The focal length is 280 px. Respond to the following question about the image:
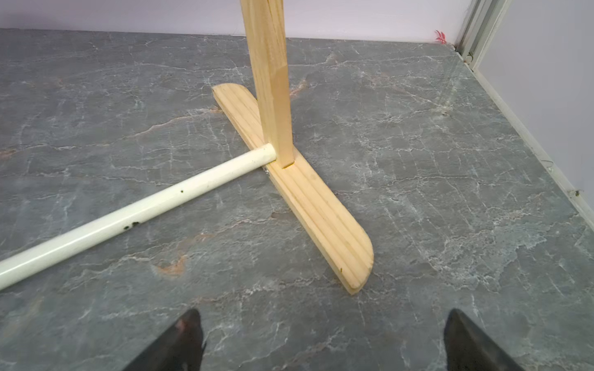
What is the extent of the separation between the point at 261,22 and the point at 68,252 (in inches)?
6.83

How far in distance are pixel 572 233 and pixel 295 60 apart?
31.1 cm

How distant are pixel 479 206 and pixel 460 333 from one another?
158 mm

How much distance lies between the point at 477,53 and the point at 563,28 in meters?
0.111

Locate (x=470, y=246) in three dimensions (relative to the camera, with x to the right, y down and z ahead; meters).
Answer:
(0.124, 0.040, 0.189)

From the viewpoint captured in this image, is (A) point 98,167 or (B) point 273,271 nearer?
(B) point 273,271

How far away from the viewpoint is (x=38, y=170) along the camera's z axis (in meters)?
0.233

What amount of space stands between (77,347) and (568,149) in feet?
1.421

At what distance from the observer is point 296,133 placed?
259 millimetres

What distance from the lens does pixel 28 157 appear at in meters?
0.242

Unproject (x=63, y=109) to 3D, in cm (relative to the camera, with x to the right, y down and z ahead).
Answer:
(-21.9, -6.8, 27.9)

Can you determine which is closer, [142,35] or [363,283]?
[363,283]

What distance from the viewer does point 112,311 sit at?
0.170 meters

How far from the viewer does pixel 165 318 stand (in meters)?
0.167

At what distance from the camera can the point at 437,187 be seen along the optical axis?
0.220 m

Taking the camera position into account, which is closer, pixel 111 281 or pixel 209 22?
pixel 111 281

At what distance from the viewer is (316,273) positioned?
18.0 cm

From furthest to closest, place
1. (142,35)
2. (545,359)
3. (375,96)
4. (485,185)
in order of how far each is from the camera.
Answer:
(142,35) → (375,96) → (485,185) → (545,359)

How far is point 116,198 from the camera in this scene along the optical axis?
0.711 ft

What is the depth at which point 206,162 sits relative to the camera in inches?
9.35

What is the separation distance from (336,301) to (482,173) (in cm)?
16.8

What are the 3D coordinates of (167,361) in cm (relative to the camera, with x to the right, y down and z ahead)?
(-3.6, 4.6, 8.4)

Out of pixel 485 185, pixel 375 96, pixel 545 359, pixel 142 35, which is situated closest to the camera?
pixel 545 359
